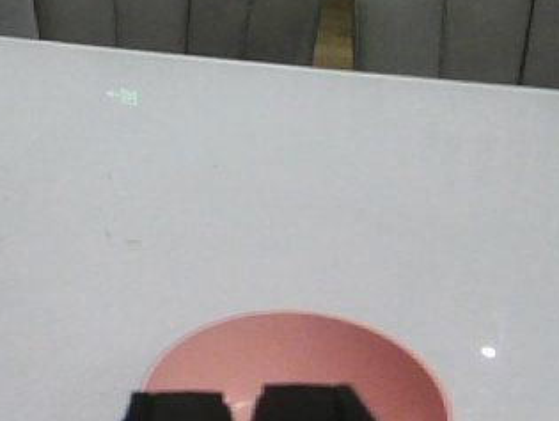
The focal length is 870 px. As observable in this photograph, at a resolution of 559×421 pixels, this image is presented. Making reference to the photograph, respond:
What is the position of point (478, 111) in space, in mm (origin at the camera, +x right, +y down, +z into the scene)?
(185, -93, 835)

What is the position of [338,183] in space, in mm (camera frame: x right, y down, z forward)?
(46, -21, 689)

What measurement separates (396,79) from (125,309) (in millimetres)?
482

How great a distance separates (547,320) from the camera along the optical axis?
53.4cm

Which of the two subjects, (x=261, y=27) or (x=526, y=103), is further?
(x=261, y=27)

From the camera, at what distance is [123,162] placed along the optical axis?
714 mm

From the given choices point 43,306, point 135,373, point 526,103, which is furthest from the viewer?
point 526,103

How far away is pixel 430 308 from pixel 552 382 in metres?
0.086

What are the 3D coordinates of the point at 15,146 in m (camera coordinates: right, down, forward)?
(-0.227, -0.055, 0.738)

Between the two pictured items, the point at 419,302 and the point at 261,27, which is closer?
the point at 419,302

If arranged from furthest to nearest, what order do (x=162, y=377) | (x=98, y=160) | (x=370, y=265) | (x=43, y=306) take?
(x=98, y=160) → (x=370, y=265) → (x=43, y=306) → (x=162, y=377)

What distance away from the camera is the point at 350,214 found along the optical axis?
645 mm

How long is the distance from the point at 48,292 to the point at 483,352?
264 millimetres

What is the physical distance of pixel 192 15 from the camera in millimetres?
1435

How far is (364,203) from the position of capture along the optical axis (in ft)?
2.176

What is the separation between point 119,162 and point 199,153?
0.222ft

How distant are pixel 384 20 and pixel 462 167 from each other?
1.830ft

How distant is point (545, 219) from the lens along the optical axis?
2.128ft

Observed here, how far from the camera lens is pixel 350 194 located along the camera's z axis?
2.213ft

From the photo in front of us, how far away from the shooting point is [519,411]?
1.513 ft

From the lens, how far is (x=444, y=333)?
519 mm

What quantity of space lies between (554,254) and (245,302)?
21.6 centimetres

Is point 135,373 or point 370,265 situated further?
point 370,265
